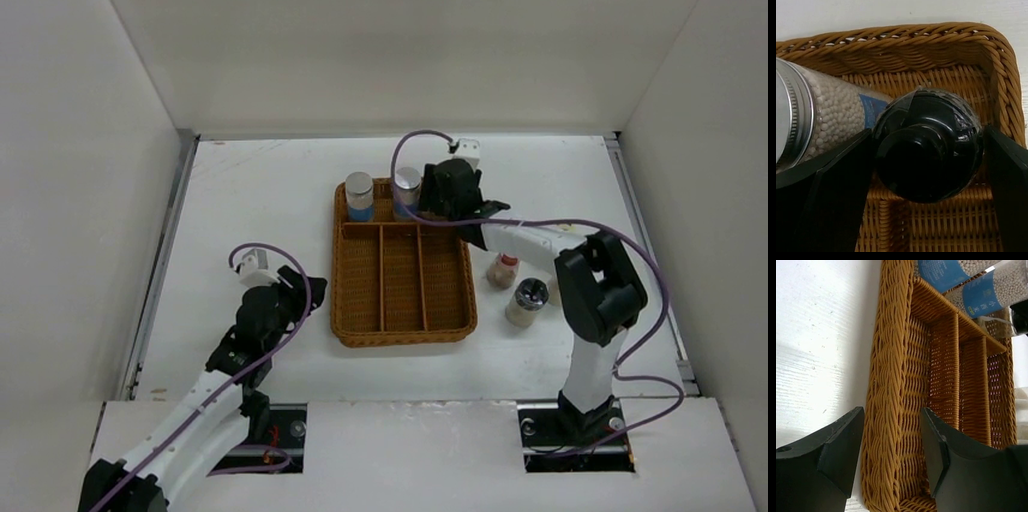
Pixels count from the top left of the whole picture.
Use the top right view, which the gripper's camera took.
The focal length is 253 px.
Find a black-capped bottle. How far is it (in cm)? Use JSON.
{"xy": [927, 153], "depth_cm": 10.4}
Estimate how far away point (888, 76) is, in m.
0.25
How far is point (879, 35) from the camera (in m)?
0.21
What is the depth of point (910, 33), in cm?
20.2
